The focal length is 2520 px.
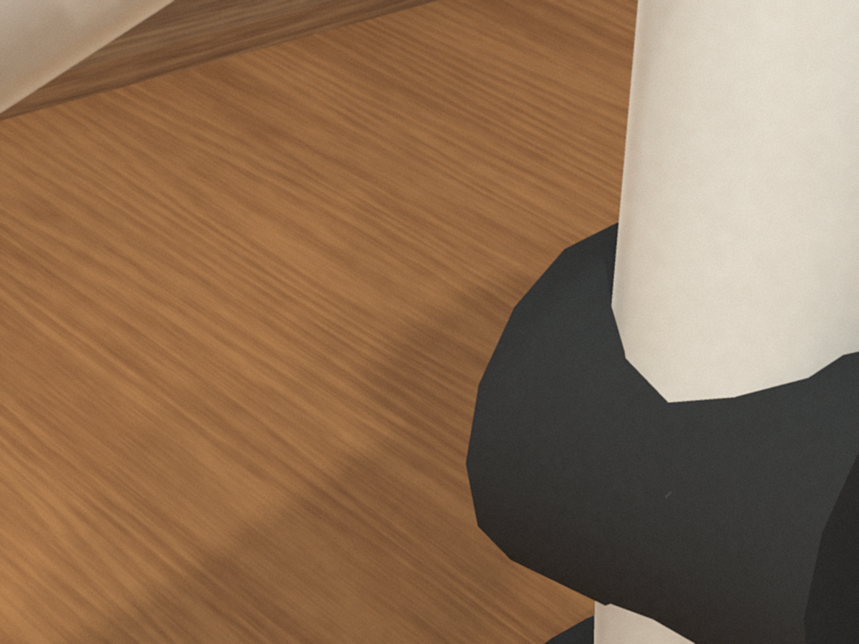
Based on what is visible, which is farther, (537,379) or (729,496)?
(537,379)

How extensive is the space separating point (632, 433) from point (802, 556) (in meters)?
0.06

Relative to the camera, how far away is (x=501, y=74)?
4.034 ft

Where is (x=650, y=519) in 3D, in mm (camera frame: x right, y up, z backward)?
(56, -50, -634)

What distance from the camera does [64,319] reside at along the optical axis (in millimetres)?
1006

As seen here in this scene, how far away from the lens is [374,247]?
3.480 ft

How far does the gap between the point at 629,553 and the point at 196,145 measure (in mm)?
556

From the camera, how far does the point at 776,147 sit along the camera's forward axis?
0.60 m

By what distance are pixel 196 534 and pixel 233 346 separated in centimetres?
13.5

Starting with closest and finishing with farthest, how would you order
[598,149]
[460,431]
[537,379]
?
[537,379], [460,431], [598,149]

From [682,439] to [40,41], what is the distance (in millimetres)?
276

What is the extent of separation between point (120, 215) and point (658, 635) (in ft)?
1.60

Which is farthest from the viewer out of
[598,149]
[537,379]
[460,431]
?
[598,149]

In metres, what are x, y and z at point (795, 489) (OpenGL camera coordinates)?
(0.088, -0.040, -0.608)

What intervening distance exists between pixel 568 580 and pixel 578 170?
1.537ft

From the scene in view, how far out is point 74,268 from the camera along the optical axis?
1046 mm

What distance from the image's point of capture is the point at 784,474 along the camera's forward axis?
610 millimetres

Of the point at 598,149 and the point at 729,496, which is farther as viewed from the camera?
the point at 598,149

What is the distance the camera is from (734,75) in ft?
1.95

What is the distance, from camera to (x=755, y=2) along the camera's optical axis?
1.921ft

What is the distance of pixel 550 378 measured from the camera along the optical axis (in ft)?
2.15

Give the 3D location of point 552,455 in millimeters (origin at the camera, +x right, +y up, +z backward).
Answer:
(32, -35, -653)
